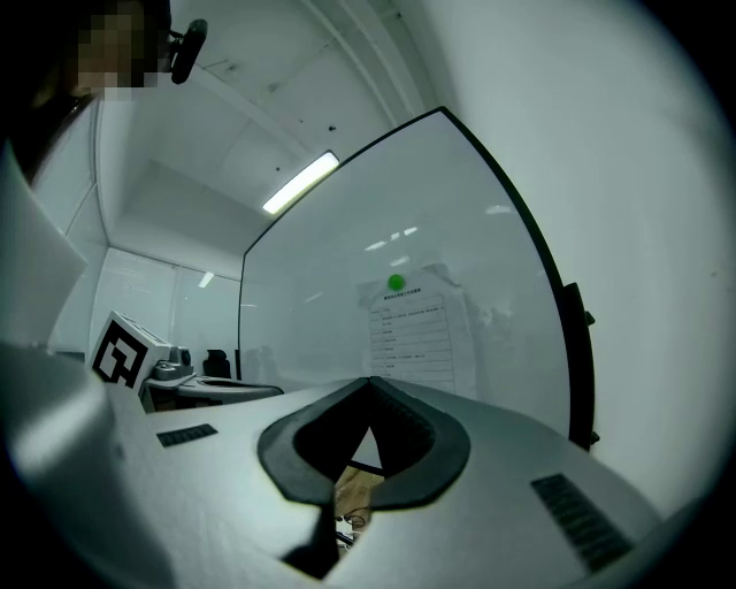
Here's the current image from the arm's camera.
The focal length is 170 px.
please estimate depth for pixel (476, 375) 22.9 centimetres
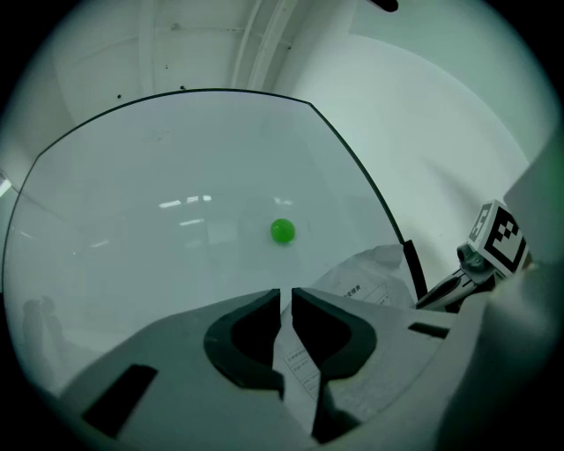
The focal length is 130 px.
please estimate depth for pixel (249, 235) 14.7 centimetres
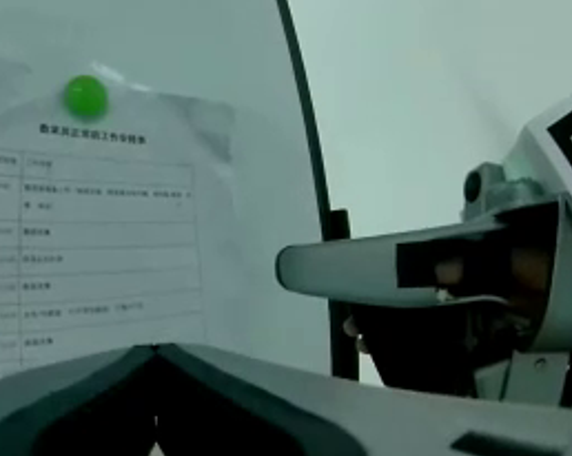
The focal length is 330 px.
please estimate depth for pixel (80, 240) 17.9 centimetres
